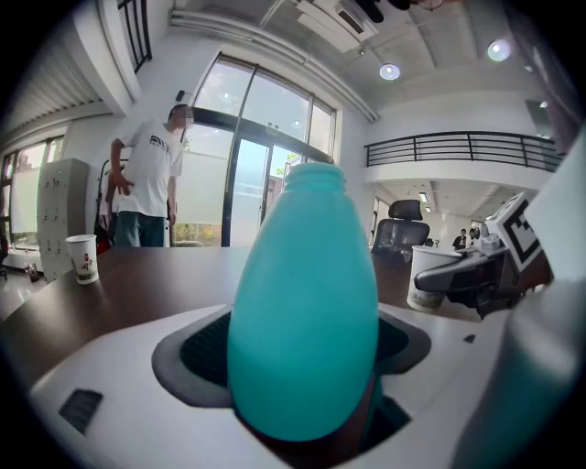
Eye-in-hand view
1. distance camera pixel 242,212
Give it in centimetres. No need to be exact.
Approx. 248 centimetres.
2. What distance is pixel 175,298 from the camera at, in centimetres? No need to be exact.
Approx. 18 centimetres.
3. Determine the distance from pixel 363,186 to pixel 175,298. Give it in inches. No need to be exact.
Approx. 181 inches.
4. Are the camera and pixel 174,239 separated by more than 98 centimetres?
Yes.
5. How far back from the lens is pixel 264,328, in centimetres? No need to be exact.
Approx. 6 centimetres.
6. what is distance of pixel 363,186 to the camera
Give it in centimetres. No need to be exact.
Approx. 384 centimetres.
